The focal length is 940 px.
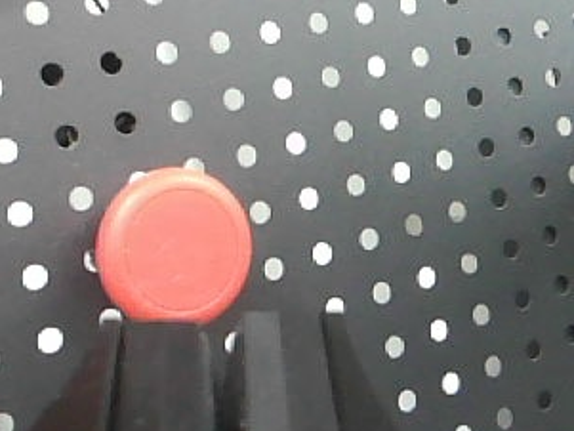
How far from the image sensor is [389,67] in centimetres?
27.9

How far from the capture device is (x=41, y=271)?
0.760ft

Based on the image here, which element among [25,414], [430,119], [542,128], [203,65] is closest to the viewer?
[25,414]

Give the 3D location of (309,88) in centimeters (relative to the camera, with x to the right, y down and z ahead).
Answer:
(0.7, -3.6, 26.7)

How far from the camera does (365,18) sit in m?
0.277

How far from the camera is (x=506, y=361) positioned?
29.9 centimetres

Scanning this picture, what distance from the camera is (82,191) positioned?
0.237 metres

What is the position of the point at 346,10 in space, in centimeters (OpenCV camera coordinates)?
(1.7, -6.0, 27.2)

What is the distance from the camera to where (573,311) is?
31.2 cm

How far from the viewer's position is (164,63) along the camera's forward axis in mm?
246

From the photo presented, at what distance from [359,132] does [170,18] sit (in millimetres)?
65

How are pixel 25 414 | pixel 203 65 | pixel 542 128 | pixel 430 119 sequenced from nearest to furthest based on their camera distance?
1. pixel 25 414
2. pixel 203 65
3. pixel 430 119
4. pixel 542 128

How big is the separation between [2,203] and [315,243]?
88 millimetres

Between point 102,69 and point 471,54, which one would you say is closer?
point 102,69

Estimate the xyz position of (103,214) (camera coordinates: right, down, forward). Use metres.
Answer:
(-0.047, 0.000, 0.239)

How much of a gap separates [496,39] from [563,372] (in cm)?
10.8

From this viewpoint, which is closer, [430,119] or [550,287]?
[430,119]

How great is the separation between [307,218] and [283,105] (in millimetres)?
32

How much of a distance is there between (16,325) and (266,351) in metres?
0.142

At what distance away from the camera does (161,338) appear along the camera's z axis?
0.108 m

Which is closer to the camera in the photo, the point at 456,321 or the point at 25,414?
the point at 25,414

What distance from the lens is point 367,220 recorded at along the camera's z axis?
0.275 m
